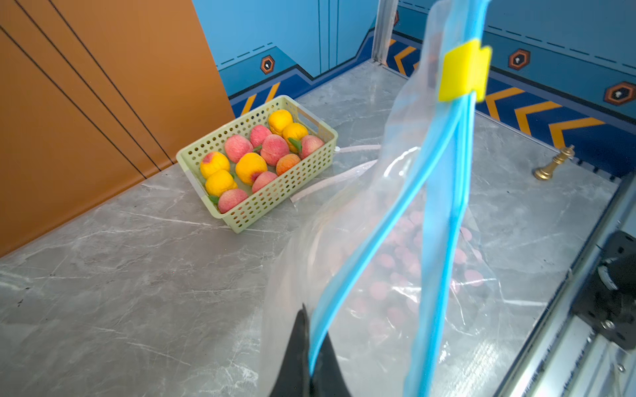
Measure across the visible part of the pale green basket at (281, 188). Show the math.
Real size ≈ 22.3 cm
Opposite edges: (237, 118), (289, 196)
Size in pixels = √((289 − 237)² + (196 − 118)²) = 94 px
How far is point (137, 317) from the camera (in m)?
0.379
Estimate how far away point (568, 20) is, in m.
0.471
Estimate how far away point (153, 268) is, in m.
0.425
